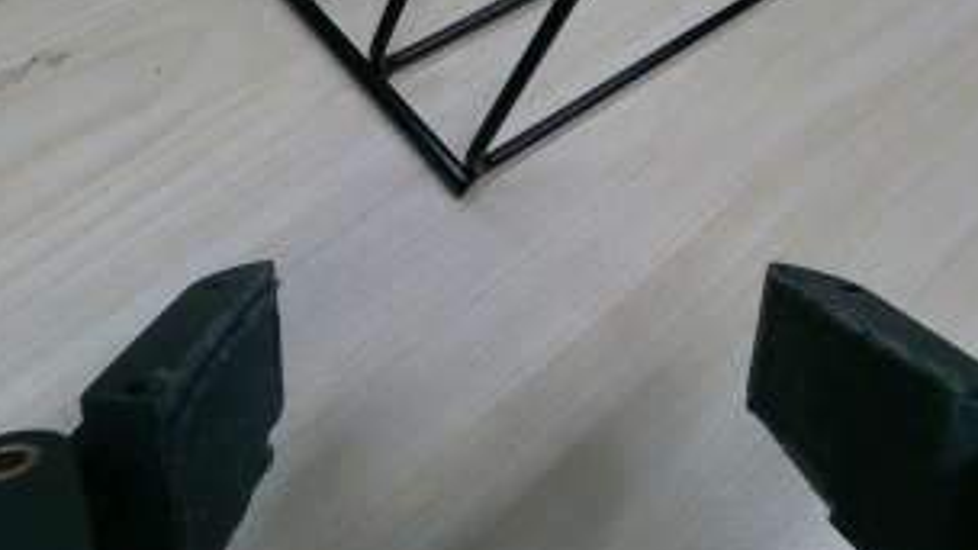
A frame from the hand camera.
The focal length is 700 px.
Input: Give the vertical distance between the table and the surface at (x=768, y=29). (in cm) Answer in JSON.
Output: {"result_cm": 0.0}
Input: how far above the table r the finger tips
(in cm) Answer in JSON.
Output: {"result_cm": 1.9}
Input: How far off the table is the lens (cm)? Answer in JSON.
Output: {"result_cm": 12.2}
